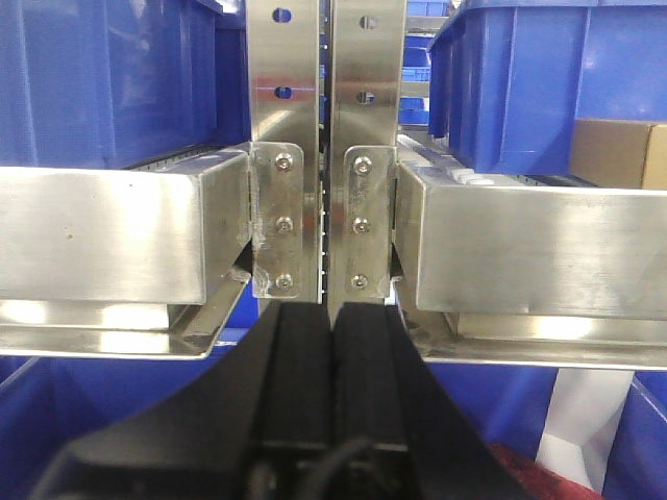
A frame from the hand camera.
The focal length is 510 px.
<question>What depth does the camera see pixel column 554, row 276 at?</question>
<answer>10.1 in</answer>
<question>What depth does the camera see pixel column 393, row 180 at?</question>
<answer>14.4 in</answer>
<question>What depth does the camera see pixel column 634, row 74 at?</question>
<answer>18.7 in</answer>
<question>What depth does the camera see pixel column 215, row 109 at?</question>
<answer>27.3 in</answer>
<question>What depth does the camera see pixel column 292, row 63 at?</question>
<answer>14.1 in</answer>
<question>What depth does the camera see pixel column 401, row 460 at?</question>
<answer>2.6 in</answer>
